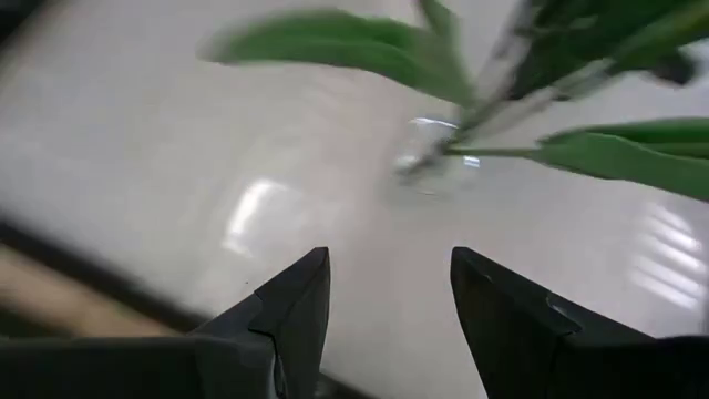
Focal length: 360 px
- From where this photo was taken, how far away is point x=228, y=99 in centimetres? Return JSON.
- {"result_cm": 33.2}
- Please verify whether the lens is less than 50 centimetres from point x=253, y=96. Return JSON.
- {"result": true}
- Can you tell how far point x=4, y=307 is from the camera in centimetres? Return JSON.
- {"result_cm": 25.6}
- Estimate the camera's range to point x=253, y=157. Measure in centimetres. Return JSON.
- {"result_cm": 32.7}
